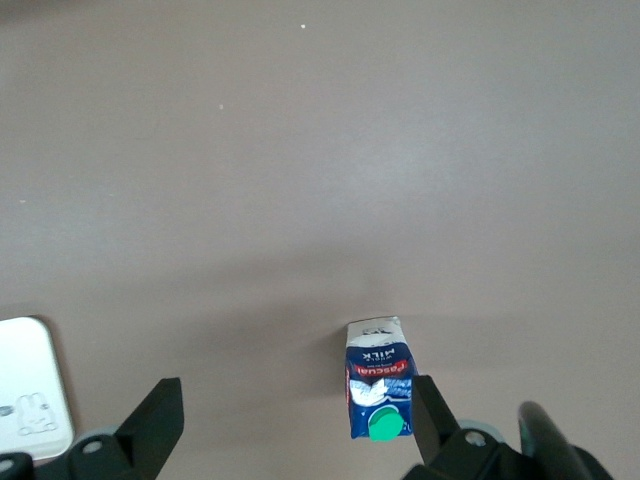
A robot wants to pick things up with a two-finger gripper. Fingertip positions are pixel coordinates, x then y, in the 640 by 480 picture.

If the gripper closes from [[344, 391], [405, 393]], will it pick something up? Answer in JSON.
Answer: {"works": true}

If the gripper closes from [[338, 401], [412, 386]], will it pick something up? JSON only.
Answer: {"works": true}

